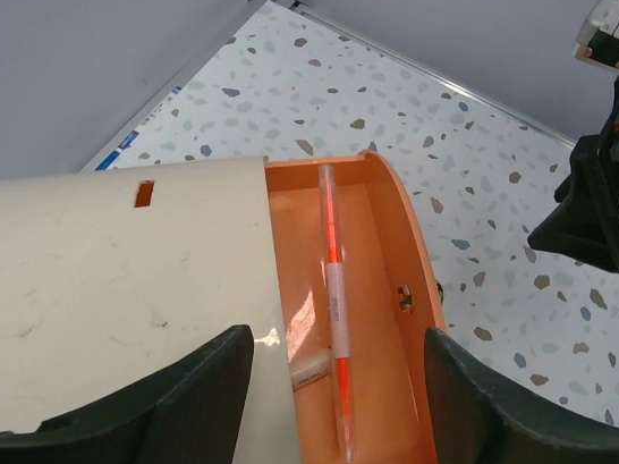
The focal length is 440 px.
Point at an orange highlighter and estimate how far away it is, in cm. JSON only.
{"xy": [327, 186], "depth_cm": 26.7}
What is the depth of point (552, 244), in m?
0.346
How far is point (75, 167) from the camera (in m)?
0.478
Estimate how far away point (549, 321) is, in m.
0.476
